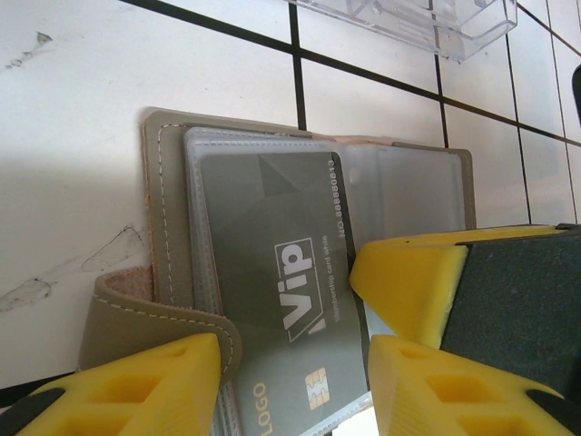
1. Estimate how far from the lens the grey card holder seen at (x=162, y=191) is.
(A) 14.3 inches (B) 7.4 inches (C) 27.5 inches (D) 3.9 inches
D
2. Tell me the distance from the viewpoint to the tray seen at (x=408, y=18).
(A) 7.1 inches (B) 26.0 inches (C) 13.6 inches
A
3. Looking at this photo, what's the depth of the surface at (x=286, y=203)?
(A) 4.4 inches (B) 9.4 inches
A
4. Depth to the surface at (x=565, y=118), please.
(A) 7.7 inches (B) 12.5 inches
B
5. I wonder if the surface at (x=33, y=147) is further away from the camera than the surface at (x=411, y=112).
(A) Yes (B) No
B
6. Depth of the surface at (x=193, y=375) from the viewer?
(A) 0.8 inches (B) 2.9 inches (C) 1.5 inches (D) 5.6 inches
B
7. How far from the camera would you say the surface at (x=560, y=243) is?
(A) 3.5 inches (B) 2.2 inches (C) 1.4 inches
A
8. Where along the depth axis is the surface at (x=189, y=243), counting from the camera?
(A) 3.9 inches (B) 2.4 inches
A
